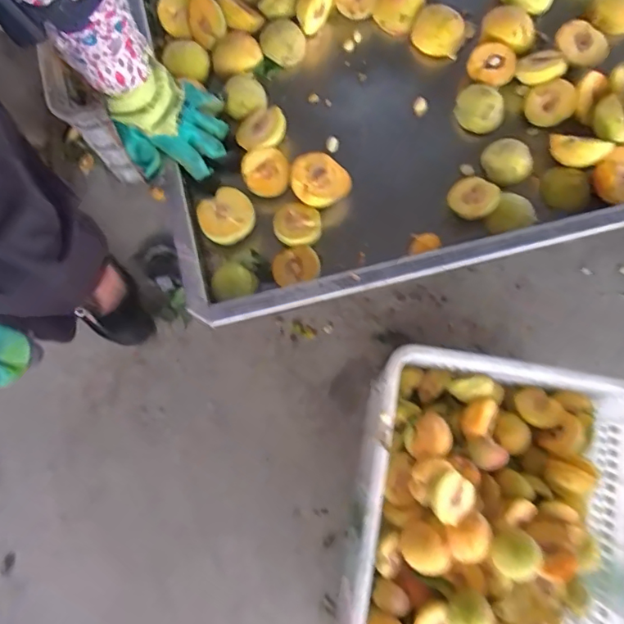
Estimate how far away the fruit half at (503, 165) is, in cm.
63.2
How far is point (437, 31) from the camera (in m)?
0.645
